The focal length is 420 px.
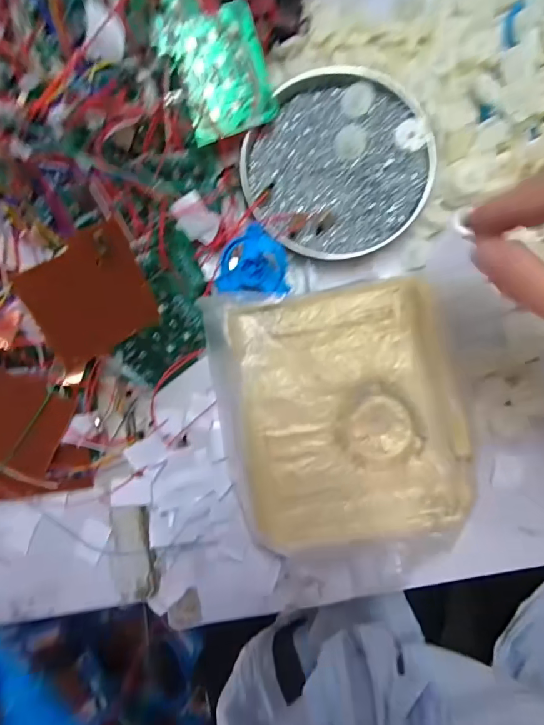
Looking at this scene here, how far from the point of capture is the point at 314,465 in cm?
29.9

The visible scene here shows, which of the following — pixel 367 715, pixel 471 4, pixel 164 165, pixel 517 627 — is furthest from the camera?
pixel 517 627

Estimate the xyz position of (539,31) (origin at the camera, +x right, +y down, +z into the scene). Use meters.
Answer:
(0.184, -0.228, 0.291)

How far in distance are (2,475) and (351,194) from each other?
32.8cm

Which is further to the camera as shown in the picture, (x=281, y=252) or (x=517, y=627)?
(x=517, y=627)

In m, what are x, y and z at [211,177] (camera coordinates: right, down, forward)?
(-0.044, -0.134, 0.305)

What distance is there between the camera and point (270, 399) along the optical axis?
1.000ft

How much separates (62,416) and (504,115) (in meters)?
0.375

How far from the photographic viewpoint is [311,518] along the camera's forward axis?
0.983 feet

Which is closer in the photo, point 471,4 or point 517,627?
point 471,4

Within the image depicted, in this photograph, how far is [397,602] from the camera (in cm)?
38.1

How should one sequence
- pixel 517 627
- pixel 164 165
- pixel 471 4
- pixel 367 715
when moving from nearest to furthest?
pixel 367 715, pixel 164 165, pixel 471 4, pixel 517 627

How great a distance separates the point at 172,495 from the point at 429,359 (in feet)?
0.704

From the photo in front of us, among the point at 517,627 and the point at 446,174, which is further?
the point at 517,627

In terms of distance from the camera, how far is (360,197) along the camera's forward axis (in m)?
0.322

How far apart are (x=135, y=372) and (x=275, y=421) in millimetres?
112

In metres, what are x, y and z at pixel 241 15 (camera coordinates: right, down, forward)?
(-0.020, -0.234, 0.286)

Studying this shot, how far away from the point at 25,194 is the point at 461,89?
305mm

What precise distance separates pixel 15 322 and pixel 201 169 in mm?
161

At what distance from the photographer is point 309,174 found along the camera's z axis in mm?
328

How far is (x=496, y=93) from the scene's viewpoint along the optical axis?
0.301m

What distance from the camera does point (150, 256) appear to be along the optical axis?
0.949 ft

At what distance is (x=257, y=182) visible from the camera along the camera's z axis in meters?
0.326
